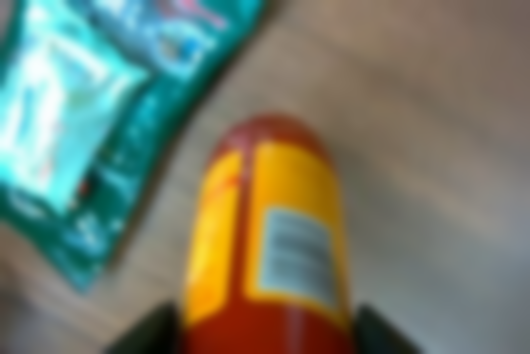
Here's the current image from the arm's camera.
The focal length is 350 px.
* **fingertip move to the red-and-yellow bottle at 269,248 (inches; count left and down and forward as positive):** (+0.0, -0.9, +0.1)
